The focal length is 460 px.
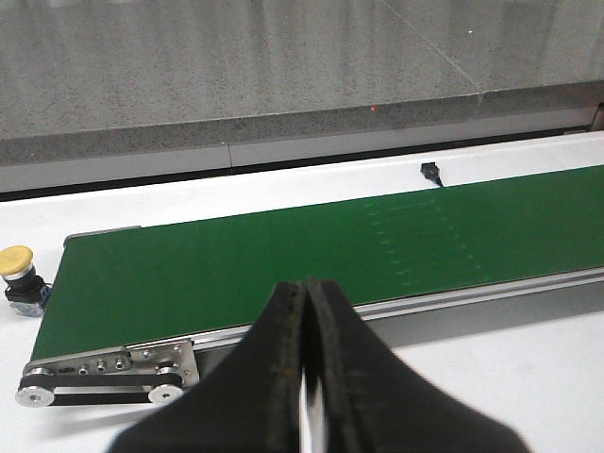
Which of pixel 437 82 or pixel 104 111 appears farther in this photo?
pixel 437 82

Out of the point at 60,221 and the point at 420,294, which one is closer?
the point at 420,294

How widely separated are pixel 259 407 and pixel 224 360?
0.058ft

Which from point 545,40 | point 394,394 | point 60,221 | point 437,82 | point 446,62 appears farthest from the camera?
point 545,40

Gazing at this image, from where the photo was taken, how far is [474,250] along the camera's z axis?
1.496 ft

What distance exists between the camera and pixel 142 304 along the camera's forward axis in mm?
418

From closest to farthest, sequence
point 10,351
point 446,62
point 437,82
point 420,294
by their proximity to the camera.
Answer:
point 420,294 < point 10,351 < point 437,82 < point 446,62

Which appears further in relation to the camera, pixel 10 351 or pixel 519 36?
pixel 519 36

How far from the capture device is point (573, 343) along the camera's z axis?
45.0 cm

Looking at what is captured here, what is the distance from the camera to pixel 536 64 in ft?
2.44

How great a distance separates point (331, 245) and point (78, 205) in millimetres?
384

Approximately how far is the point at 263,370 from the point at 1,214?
27.05 inches

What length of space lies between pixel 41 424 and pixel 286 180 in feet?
1.34

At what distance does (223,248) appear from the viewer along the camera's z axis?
1.543 ft

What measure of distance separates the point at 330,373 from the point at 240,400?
0.02m

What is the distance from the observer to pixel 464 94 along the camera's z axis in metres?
0.67

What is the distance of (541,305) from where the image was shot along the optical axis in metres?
0.48

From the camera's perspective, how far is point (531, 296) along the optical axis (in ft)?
1.62

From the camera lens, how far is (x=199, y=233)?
48.9 centimetres

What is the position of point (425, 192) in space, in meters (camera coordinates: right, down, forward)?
(0.141, -0.016, 0.532)

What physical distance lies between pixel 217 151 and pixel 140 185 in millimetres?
127

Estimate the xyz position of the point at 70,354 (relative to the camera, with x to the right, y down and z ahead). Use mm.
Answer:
(-188, 120, 378)

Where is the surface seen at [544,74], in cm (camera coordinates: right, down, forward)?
(36.8, -20.1, 71.3)
